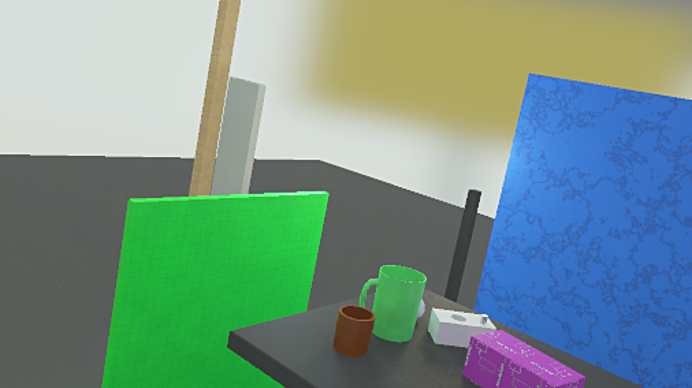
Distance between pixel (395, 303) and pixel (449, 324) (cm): 10.8
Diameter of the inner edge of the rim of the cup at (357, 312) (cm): 5.0
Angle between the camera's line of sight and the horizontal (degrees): 12
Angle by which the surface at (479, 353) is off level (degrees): 90
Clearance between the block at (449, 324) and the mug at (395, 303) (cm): 3.6
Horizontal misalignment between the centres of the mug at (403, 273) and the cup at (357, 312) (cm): 11.6
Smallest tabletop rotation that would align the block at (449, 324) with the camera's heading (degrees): 82
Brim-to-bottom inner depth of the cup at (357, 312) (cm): 5.6
